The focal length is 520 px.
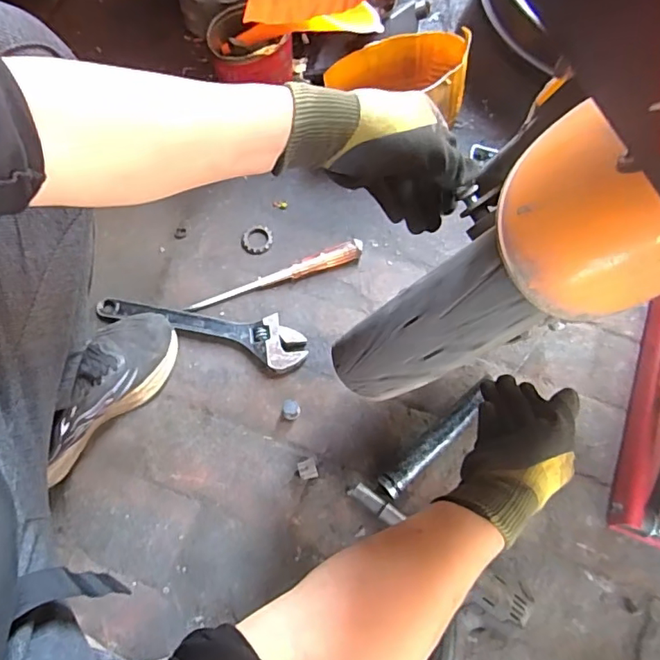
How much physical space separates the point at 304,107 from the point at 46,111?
0.540 feet

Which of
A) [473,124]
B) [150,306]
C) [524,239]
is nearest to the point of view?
[524,239]

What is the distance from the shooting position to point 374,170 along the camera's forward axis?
422 millimetres

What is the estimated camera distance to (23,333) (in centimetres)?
39.8

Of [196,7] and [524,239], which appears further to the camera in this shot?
[196,7]

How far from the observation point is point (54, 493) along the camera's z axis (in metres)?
0.625

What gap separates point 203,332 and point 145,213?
230 millimetres

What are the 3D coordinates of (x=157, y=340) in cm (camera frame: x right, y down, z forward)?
(-21.4, 1.2, 64.8)

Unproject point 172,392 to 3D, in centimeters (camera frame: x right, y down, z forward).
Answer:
(-20.2, 8.0, 67.1)

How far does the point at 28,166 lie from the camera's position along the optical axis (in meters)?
0.296

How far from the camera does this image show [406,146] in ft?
1.309

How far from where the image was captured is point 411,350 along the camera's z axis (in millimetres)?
336

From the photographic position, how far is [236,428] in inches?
25.80

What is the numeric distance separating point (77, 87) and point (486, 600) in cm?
56.5

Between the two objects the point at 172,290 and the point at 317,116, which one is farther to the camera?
the point at 172,290

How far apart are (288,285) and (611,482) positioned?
1.591 feet

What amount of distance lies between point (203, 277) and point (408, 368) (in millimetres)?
466

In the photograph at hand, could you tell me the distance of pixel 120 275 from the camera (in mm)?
738

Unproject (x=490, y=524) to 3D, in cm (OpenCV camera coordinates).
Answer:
(12.4, 15.0, 40.3)

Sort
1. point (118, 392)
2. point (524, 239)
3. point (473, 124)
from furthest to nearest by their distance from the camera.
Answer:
point (473, 124)
point (118, 392)
point (524, 239)

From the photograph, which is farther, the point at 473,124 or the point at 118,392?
the point at 473,124

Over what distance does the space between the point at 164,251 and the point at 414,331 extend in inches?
20.93

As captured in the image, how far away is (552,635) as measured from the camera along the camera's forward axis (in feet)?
1.918
